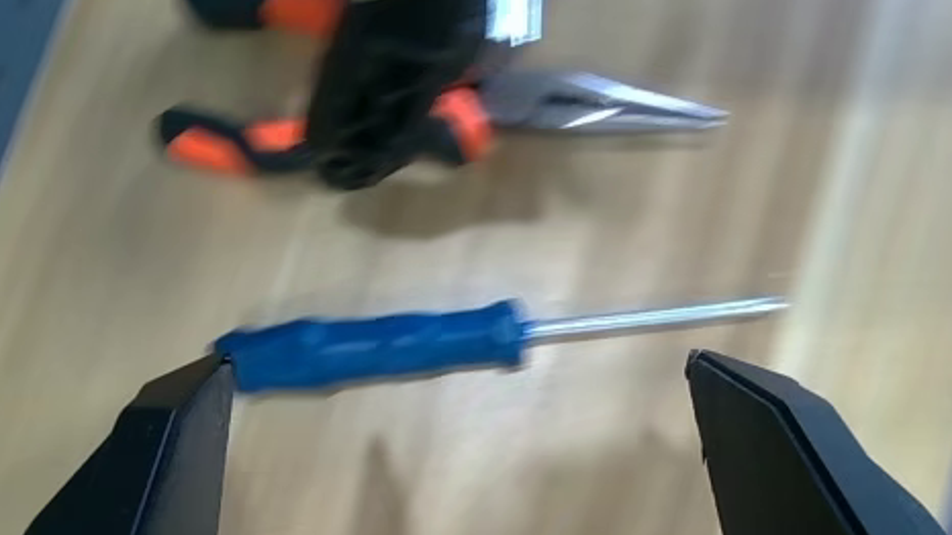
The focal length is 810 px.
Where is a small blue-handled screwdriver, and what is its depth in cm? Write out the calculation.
Location: (303, 356)
Edges: (499, 303), (505, 366)
Apparent span = √((505 − 499)² + (366 − 303)²) = 63 px
True span ≈ 1.8 cm
Distance from the camera = focal length × true span ÷ apparent span = 810 × 1.8 ÷ 63 = 23.1 cm
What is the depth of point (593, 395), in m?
0.222
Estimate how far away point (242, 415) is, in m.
0.242
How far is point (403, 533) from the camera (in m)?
0.228
